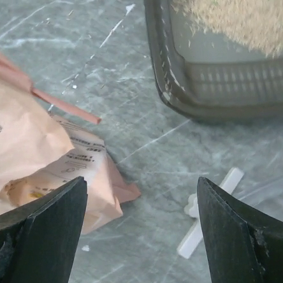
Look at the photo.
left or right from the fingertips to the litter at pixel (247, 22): right
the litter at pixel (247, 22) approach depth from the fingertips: 0.337 metres
